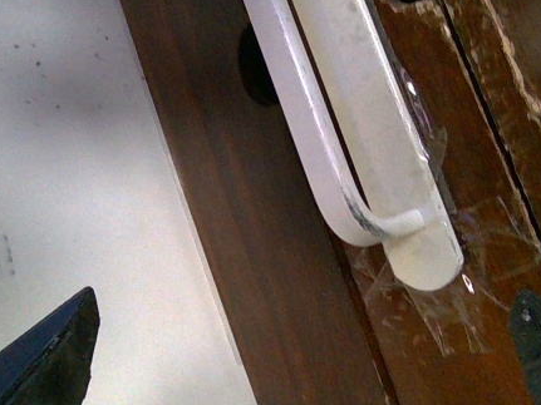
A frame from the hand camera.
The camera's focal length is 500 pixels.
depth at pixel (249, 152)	24.1 centimeters
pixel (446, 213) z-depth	16.4 centimeters
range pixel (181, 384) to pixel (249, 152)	13.7 centimeters
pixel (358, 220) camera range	15.3 centimeters
